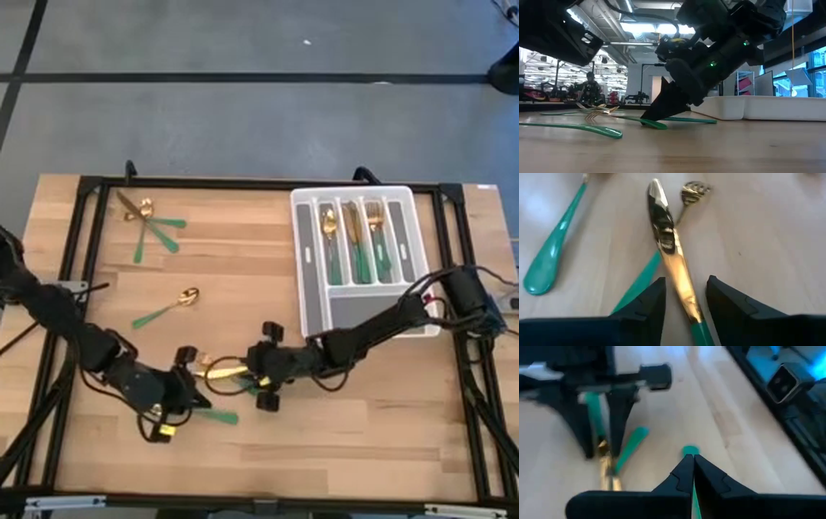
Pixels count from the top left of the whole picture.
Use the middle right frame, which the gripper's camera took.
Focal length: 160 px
- Estimate the distance between the camera and the gold-bladed knife @ <672, 262>. Answer in centimetres. Reply in plain English.
- The camera is 10.4 cm from the gold-bladed knife @ <672, 262>.
- Need to know the nearer one: the point at <641, 310> or the point at <613, 213>. Reply in plain English.
- The nearer one is the point at <641, 310>.
- Has the fork @ <689, 194> got more than 25 cm of space between it and the camera? Return a boolean.
- False
- What's farther from the viewpoint: the point at <766, 265> or the point at <572, 337>? Reply in plain English.
- I think the point at <766, 265>.
- Is the point at <801, 265> nearer to the point the photo was taken from than the point at <710, 214>? Return a boolean.
- True
